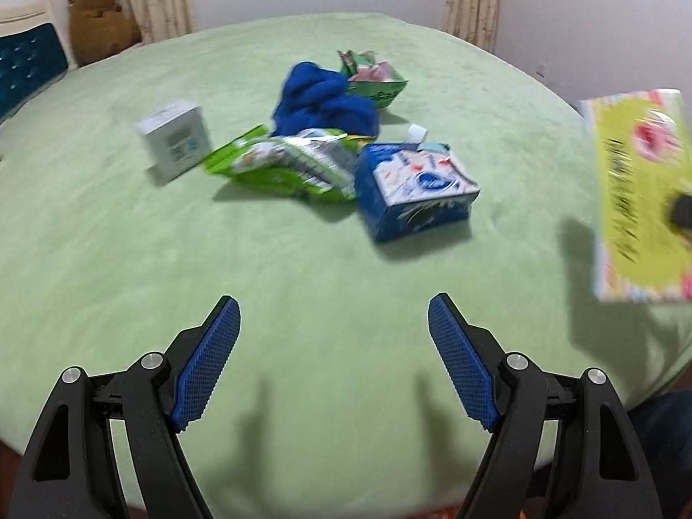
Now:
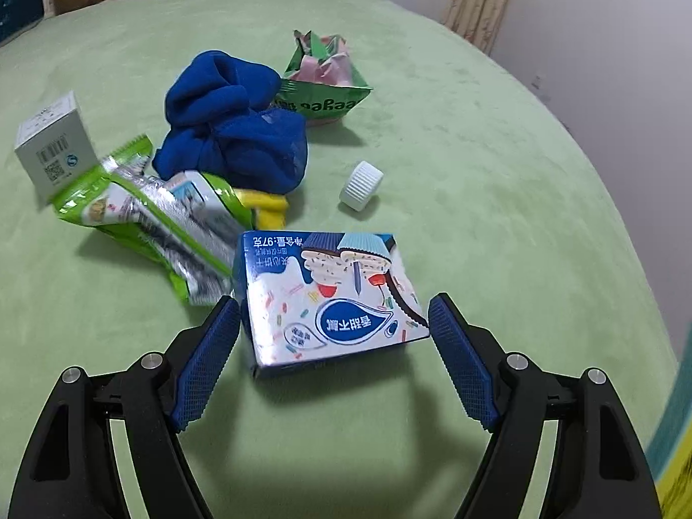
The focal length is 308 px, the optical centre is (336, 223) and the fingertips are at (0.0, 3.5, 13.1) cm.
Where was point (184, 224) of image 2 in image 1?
[314, 155]
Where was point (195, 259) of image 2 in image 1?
[323, 177]
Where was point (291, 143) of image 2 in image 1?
[370, 112]
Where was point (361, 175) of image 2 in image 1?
[414, 132]
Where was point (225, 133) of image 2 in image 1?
[331, 106]
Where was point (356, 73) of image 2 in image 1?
[395, 72]
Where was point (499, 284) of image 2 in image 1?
[518, 187]
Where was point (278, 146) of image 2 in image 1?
[364, 113]
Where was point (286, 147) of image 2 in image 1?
[368, 113]
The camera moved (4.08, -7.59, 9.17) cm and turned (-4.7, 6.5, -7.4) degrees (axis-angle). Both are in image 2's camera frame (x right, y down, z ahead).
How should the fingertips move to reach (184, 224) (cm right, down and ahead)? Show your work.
In image 1: (314, 155)
Lens distortion: too large to triangulate
Depth ≈ 13.4 cm
Right of the camera ≈ -7.2 cm
Down from the camera ≈ 0.0 cm
Offset = (right, down, depth) - fingertips = (-7.2, 0.0, 13.4) - (0.0, 3.5, 13.1) = (-7.2, -3.5, 0.3) cm
Between the fingers? no
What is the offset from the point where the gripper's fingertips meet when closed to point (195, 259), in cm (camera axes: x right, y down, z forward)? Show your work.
In image 1: (323, 177)
Lens distortion: small
Corrected for the turn = (323, 177) rotated by (4.7, -6.5, 7.4) degrees = (295, 147)
Shift in y = 147 - 259 = -112 px
Pixels from centre = 147 - 223 = -76 px
Depth = (focal length × move down - pixels from centre × move ahead) / shift = (308 × (-7.59) - (-76) × 9.17) / (-112) = (-2337.72 - (-696.92)) / (-112) = -1640.8 / (-112) = 14.7 cm
Right of the camera ≈ -7.3 cm
Down from the camera ≈ 1.9 cm
Offset = (right, down, depth) - fingertips = (-7.3, 1.9, 14.7) - (0.0, 3.5, 13.1) = (-7.3, -1.6, 1.6) cm
Between the fingers? no
